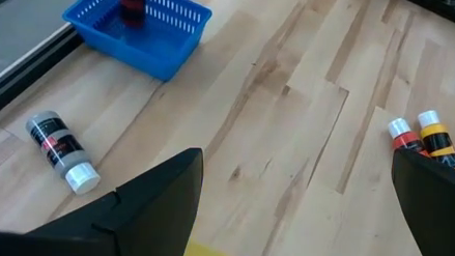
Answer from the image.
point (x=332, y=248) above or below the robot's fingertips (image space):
below
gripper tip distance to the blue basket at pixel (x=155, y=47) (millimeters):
419
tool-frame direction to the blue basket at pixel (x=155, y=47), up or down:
down
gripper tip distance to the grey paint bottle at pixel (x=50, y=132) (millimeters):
347
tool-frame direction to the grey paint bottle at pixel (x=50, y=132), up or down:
down
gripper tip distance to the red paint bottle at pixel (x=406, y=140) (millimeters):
373
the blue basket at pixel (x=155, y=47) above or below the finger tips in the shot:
above
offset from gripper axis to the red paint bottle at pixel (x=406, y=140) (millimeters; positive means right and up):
(168, -141)
